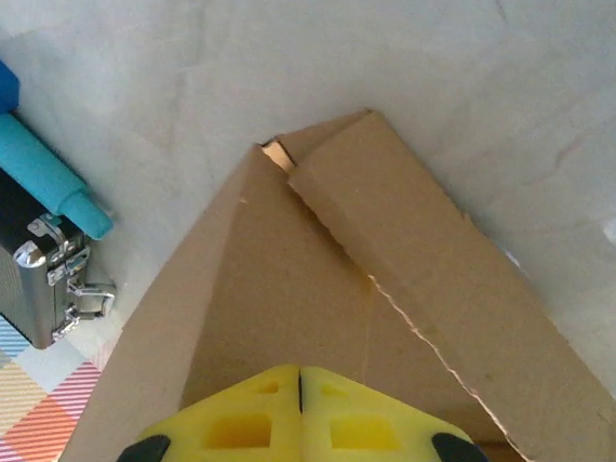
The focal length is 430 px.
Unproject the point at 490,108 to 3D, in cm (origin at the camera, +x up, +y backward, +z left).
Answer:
(3.8, -13.3, -5.7)

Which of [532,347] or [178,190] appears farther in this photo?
[178,190]

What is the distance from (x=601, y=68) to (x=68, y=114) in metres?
0.286

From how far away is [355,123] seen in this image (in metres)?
0.143

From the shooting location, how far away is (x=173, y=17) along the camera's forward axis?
17.8cm

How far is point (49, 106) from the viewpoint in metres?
0.279

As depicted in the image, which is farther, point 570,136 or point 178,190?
point 178,190

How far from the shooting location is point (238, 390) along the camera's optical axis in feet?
0.257

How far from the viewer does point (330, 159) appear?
13.4 centimetres

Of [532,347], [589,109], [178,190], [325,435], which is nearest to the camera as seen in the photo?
[325,435]

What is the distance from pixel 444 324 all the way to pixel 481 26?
8.7 centimetres

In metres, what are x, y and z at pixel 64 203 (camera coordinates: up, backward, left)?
(0.020, -0.302, 0.178)

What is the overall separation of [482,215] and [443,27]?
6.7cm

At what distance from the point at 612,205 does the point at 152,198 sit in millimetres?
245

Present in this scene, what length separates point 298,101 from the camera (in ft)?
0.557

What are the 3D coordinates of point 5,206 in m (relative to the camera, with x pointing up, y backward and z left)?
(0.018, -0.303, 0.223)

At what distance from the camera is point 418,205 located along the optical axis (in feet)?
0.467

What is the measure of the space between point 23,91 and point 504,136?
309 mm

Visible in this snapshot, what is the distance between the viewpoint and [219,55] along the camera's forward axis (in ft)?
0.581

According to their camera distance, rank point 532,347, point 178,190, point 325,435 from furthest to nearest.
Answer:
point 178,190
point 532,347
point 325,435

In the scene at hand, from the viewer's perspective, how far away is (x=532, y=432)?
12.9cm

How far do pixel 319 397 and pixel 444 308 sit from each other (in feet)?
0.226

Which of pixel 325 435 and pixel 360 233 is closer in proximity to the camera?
pixel 325 435
